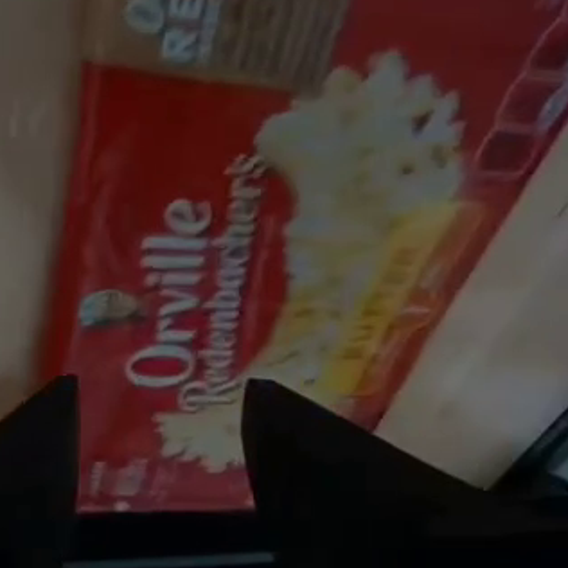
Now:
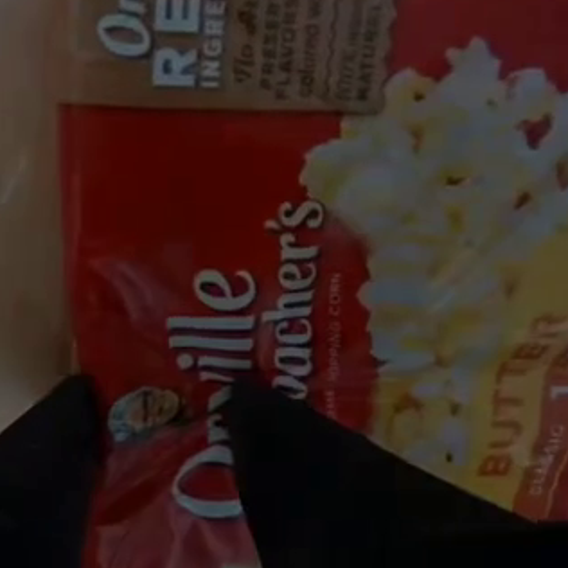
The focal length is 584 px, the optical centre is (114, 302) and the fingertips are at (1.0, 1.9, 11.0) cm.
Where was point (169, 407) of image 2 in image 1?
[128, 306]
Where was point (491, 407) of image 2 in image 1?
[360, 316]
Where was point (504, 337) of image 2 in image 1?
[377, 267]
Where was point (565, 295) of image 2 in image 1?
[419, 239]
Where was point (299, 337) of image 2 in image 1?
[239, 259]
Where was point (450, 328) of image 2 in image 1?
[342, 258]
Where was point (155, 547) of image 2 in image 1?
[105, 403]
